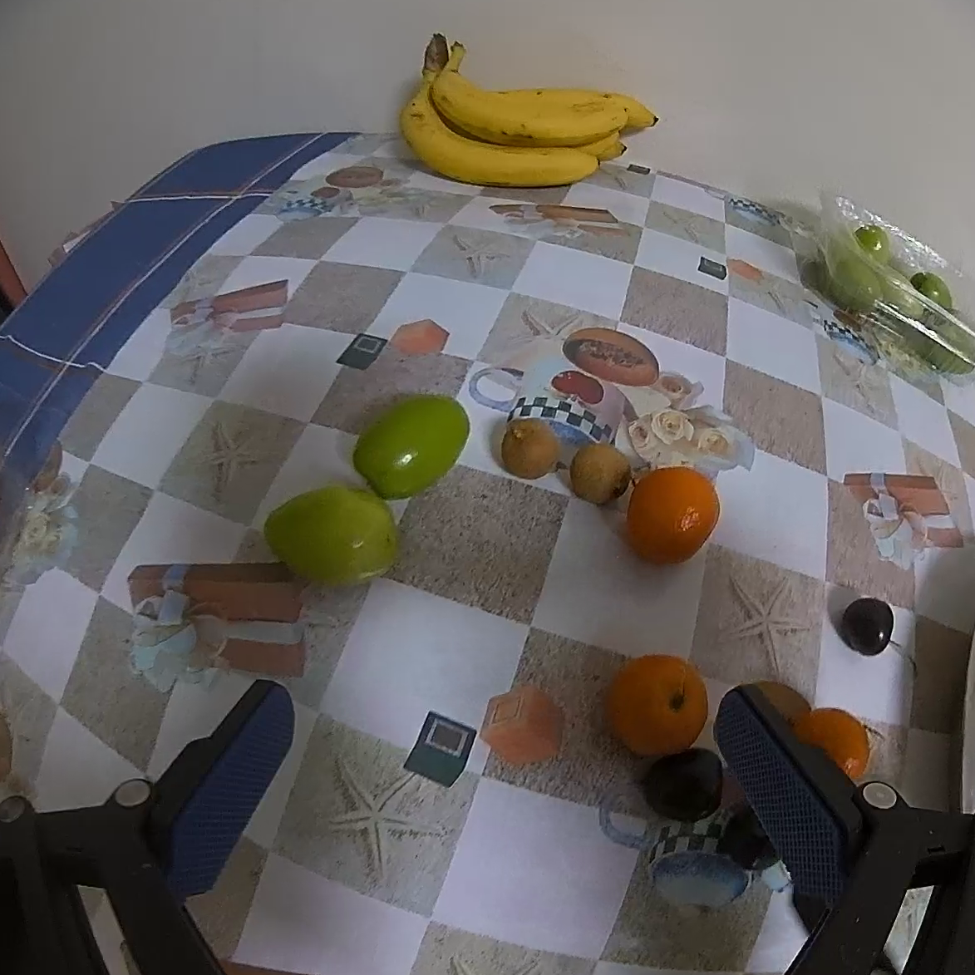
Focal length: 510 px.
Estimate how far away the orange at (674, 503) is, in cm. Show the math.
True span ≈ 4.0 cm
Opposite edges: (659, 565), (684, 467)
Span in the image = √((684 − 659)² + (565 − 467)²) = 101 px
Distance from the camera = focal length × true span ÷ span in the image = 510 × 4.0 ÷ 101 = 20.2 cm
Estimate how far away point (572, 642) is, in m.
0.197
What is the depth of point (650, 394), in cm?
25.1
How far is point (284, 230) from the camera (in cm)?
31.3
